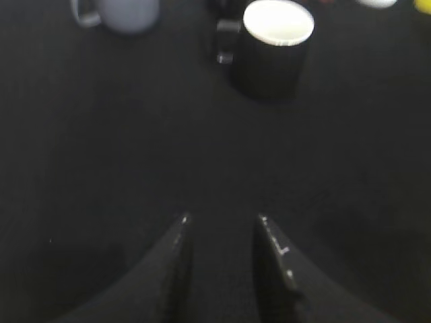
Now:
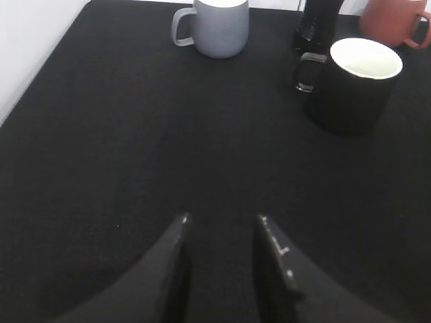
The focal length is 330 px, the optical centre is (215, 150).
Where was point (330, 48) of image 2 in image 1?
[244, 14]
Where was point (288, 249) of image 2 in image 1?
on the gripper
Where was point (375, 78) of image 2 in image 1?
[290, 44]
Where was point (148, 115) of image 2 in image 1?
[63, 112]
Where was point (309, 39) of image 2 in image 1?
[223, 3]
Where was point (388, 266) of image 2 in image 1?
[320, 223]
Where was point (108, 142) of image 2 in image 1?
[22, 152]
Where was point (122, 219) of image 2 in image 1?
[55, 234]
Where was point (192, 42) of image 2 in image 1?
[100, 21]
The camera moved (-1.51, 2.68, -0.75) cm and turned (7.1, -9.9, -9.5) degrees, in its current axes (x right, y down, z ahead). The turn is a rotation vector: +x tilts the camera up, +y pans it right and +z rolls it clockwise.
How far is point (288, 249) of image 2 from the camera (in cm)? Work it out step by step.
In image 1: it moves with the camera, so can't triangulate
Estimated depth ≈ 9.6 cm
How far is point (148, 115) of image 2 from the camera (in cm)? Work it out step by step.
In image 1: (63, 112)
Lens distortion: small
With the camera's turn undone = (63, 112) rotated by (-7.1, 9.9, 9.5) degrees = (133, 136)
Disparity in y = 136 − 115 = 21 px
Pixels from centre = 136 − 150 = -14 px
Depth = (focal length × move down − pixels from centre × move ahead) ÷ disparity = (330 × 2.68 − (-14) × (-0.75)) ÷ 21 = (884.4 − 10.5) ÷ 21 = 873.9 ÷ 21 = 41.6 cm
